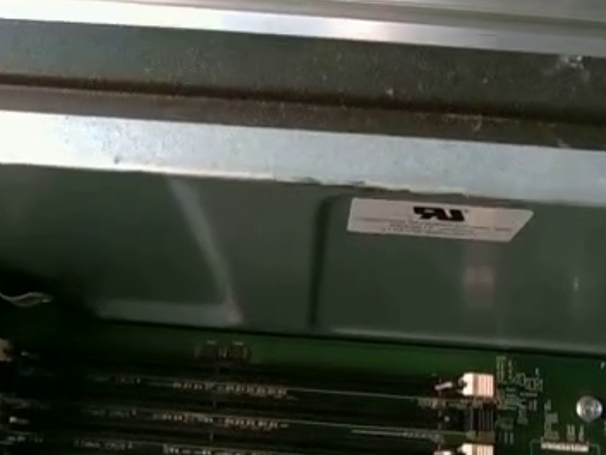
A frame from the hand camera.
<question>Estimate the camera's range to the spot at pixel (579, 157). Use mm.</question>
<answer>Approximately 79 millimeters</answer>
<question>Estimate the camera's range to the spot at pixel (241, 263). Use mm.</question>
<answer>Approximately 154 millimeters</answer>
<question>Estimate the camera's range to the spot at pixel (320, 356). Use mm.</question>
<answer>Approximately 218 millimeters</answer>
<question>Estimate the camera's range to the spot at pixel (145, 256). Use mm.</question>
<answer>Approximately 161 millimeters</answer>
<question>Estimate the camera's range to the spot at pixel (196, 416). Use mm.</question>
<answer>Approximately 211 millimeters</answer>
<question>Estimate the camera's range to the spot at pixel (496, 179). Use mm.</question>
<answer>Approximately 78 millimeters</answer>
